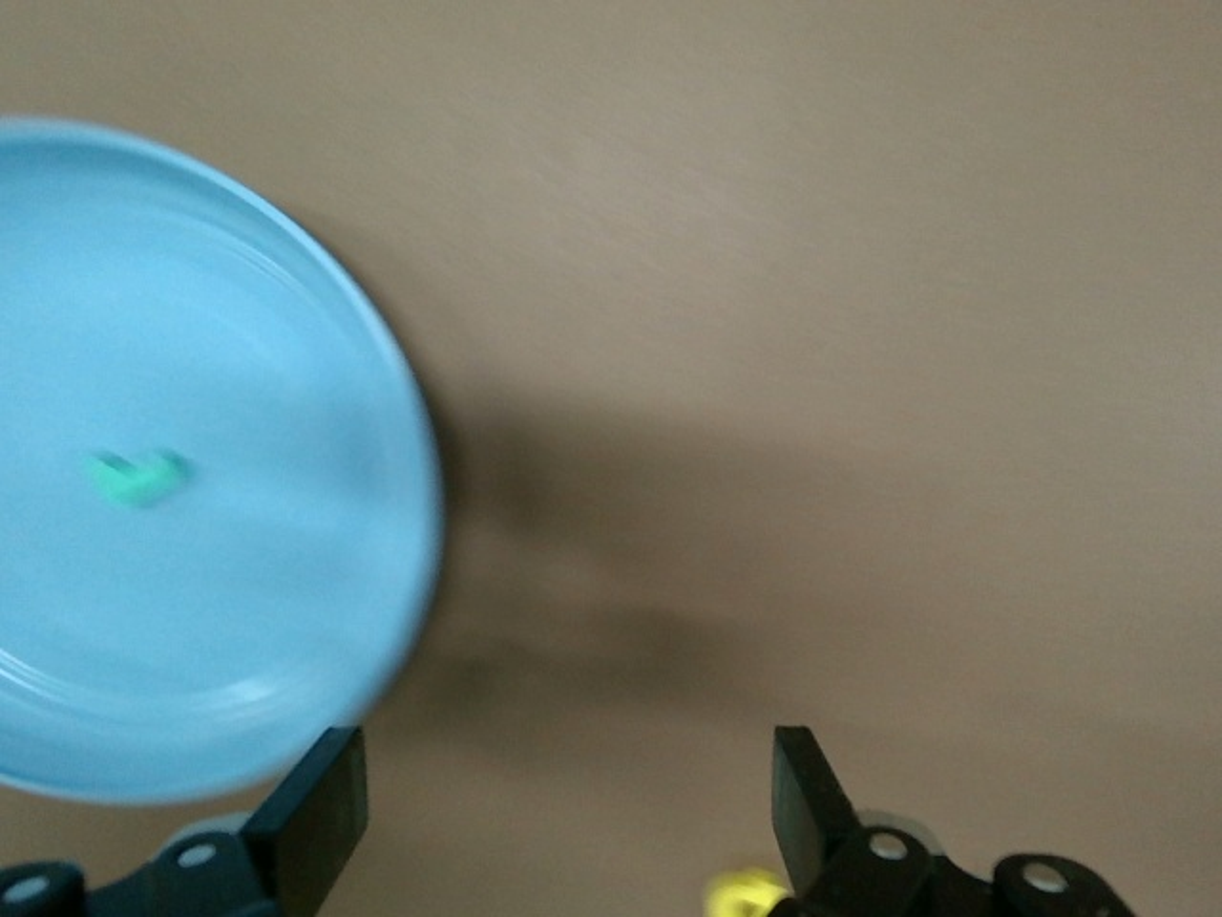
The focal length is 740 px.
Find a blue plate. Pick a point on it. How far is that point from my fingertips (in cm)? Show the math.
Where the fingertips would meet: pixel (570, 746), depth ≈ 16.4 cm
Blue plate: pixel (222, 478), depth ≈ 23.3 cm
Forward = object depth - fingertip depth = 23.3 - 16.4 = 6.9 cm
Right of the fingertips ≈ -11.5 cm
Down from the fingertips ≈ -5.9 cm
Straight-line distance = √(forward² + right² + down²) = √(6.9² + (-11.5)² + (-5.9)²) = 14.7 cm
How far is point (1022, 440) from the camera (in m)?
0.243
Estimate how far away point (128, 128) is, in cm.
21.7
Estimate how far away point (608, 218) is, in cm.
22.6
